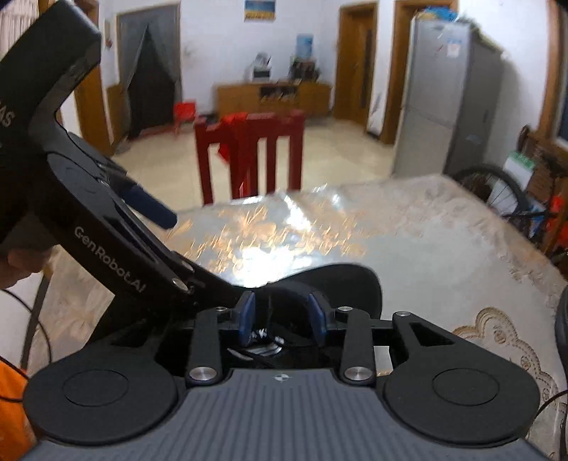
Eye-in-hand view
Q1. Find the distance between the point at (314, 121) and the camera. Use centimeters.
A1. It's about 372.3 centimeters away.

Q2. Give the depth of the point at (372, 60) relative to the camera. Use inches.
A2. Around 112.8 inches.

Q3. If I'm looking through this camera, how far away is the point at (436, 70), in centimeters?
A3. 138.5 centimeters from the camera.

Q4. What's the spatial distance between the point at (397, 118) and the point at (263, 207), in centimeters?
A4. Somewhere around 305.0 centimeters.

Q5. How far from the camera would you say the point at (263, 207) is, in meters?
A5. The point at (263, 207) sits about 0.426 meters away.

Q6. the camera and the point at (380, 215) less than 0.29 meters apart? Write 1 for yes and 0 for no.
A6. 0

